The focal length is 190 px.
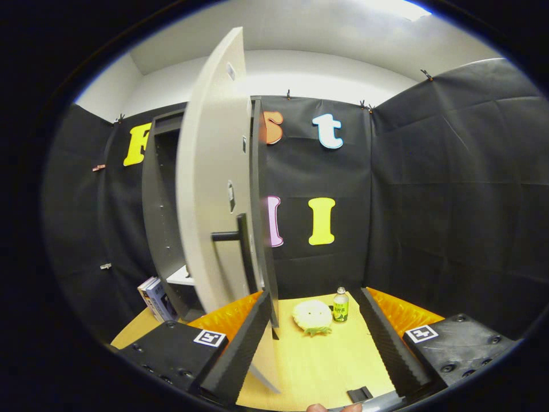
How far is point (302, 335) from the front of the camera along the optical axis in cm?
58.4

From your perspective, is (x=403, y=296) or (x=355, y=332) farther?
(x=403, y=296)

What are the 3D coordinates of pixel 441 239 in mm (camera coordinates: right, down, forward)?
(732, 169, 576)

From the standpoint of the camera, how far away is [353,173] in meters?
1.085

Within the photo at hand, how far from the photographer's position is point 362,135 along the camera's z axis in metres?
1.079

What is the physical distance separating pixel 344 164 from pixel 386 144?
1.017 feet

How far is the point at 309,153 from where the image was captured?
106.7 cm

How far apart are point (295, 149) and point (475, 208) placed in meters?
0.996

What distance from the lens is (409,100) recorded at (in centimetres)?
67.1

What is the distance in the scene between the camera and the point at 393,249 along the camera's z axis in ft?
2.971

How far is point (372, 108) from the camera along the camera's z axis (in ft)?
3.407

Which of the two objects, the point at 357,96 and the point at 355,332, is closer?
the point at 355,332

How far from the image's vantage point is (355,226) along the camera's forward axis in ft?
3.599

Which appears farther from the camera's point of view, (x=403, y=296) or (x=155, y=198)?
(x=403, y=296)

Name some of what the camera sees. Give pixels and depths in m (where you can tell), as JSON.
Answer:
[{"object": "shoe cabinet", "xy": [162, 217], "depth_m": 0.607}, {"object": "slipper", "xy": [312, 316], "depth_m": 0.628}, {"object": "cabinet door", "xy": [213, 189]}, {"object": "table", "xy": [316, 366]}]

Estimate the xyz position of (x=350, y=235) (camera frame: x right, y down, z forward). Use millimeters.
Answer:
(472, 214, 1097)

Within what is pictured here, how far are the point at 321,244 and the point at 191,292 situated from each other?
0.795 metres

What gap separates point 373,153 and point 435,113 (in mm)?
562
